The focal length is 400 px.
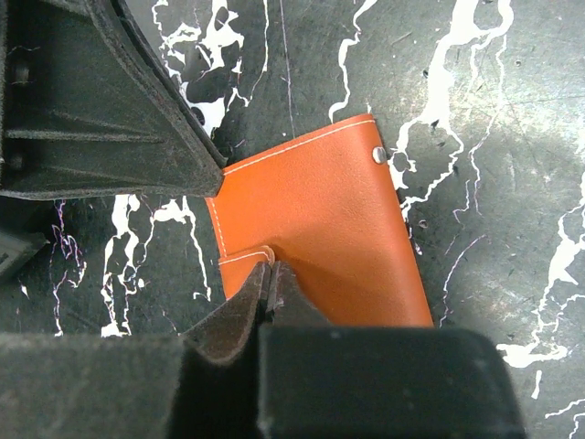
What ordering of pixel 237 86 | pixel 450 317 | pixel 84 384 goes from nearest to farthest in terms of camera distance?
pixel 84 384 < pixel 450 317 < pixel 237 86

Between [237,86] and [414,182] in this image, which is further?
[237,86]

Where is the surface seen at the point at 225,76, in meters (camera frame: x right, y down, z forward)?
(-0.030, -0.063, 0.176)

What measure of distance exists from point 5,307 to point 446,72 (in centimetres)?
29.4

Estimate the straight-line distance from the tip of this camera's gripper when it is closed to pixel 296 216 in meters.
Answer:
0.023

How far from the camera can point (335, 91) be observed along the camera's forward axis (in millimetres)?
158

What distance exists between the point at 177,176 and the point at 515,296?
0.135m

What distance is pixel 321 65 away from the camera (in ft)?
0.522

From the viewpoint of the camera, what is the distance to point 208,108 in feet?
0.593

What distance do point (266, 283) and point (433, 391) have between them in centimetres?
9.1

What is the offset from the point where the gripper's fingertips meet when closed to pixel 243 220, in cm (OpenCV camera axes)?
(-1.2, -1.9, 1.6)

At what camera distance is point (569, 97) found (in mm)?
130

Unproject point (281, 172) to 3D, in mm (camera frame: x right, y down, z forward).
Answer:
(-4, -18, 156)

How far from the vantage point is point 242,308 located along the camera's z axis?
0.095 m

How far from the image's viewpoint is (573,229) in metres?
0.134

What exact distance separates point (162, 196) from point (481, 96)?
0.148m

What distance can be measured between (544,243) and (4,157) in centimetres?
17.7

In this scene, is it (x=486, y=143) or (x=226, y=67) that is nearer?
(x=486, y=143)

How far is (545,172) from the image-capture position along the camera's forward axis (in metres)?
0.135

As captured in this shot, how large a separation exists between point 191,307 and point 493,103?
0.530ft

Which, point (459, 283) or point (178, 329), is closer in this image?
point (459, 283)

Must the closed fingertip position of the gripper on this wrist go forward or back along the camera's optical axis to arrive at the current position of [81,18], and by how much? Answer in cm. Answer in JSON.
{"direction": "back", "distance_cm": 4.1}

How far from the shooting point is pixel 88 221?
0.722 feet

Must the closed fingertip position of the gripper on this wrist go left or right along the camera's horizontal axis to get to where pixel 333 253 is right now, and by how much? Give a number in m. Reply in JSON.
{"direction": "right", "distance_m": 0.023}

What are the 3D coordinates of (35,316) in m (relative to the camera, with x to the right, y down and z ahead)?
(-0.164, 0.062, 0.250)

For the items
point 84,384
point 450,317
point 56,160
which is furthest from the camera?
point 450,317

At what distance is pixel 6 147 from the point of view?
0.378 ft
